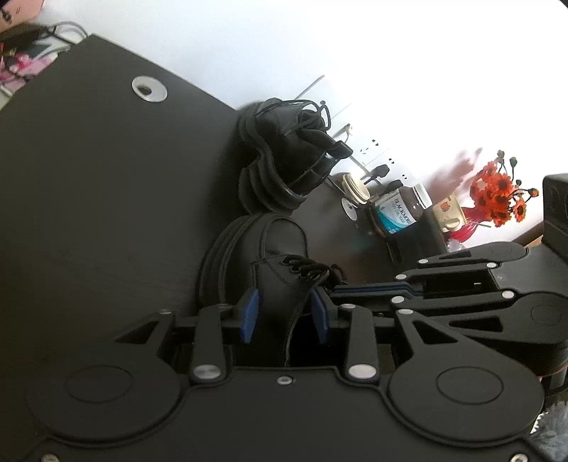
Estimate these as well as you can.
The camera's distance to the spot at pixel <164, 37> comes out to 31.2 centimetres.
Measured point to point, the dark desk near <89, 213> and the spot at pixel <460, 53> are 67.0 centimetres apart.
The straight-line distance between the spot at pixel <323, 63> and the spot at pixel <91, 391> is 50.7 centimetres.
